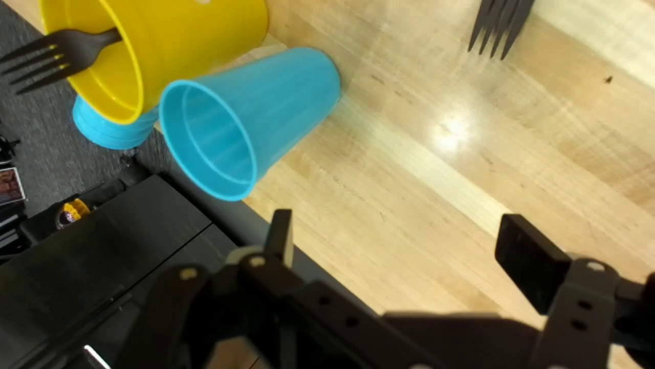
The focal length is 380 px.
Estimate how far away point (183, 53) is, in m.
0.227
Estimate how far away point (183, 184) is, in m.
2.476
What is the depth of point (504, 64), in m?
0.221
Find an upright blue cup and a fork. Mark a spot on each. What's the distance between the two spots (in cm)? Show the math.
Upright blue cup: at (282, 102), depth ≈ 22.2 cm
Fork: at (76, 48), depth ≈ 23.7 cm
Gap across the image ≈ 13.7 cm
Depth gap = 23.7 - 22.2 = 1.5 cm
Straight-line distance = √(gap across the image² + depth gap²) = √(13.7² + 1.5²) = 13.8 cm
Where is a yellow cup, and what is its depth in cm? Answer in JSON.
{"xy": [204, 38], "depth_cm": 23.9}
